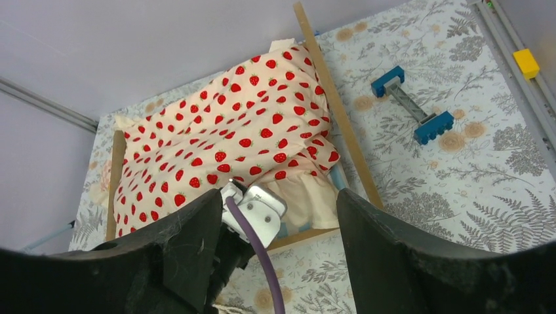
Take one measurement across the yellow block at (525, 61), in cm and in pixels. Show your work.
Actual size ≈ 5.8 cm
Edge pixels: (520, 50), (534, 77)
Apparent size = √((534 − 520)² + (77 − 50)²) = 30 px
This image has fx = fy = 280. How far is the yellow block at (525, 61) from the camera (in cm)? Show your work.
Depth = focal length × actual size ÷ apparent size = 280 × 5.8 ÷ 30 = 54.1 cm
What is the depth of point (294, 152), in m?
0.369
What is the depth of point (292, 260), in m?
0.531
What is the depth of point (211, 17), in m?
0.653
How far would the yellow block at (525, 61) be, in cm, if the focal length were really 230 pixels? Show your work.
Depth = focal length × actual size ÷ apparent size = 230 × 5.8 ÷ 30 = 44.5 cm
